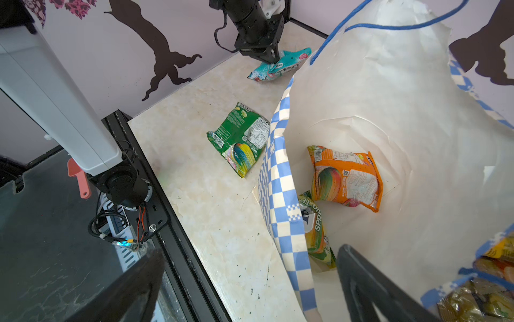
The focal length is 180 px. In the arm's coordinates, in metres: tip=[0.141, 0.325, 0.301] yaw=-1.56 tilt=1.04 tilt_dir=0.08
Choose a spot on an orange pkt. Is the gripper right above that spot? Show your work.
Orange pkt: at (344, 178)
Going straight down, the gripper lands at: (266, 271)
Offset right in the image ≈ 0.161 m
Offset up in the image ≈ 0.138 m
Image right, in the arm's axes = (cos(yaw), sin(yaw)) = (cos(-1.56), sin(-1.56)) = (0.011, -1.000)
Image up, in the arm's axes = (-sin(yaw), cos(yaw)) = (1.000, 0.011)
Move = offset right × image right + offset up × image up = 0.161 × (0.011, -1.000) + 0.138 × (1.000, 0.011) = (0.140, -0.159) m
Goal = tip + move = (0.141, 0.325) + (0.140, -0.159) = (0.281, 0.166) m
Distance to move = √(0.140² + (-0.159)²) = 0.212 m
Lined up (within 0.02 m)? 0.212 ≥ 0.02, so no
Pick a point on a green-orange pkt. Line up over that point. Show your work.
Green-orange pkt: at (316, 234)
Going straight down, the gripper lands at: (266, 271)
Offset right in the image ≈ 0.080 m
Offset up in the image ≈ 0.041 m
Image right, in the arm's axes = (cos(yaw), sin(yaw)) = (cos(-1.56), sin(-1.56)) = (0.011, -1.000)
Image up, in the arm's axes = (-sin(yaw), cos(yaw)) = (1.000, 0.011)
Move = offset right × image right + offset up × image up = 0.080 × (0.011, -1.000) + 0.041 × (1.000, 0.011) = (0.042, -0.080) m
Goal = tip + move = (0.141, 0.325) + (0.042, -0.080) = (0.183, 0.245) m
Distance to move = √(0.042² + (-0.080)²) = 0.090 m
Lined up before moving (within 0.02 m)? 0.090 ≥ 0.02, so no
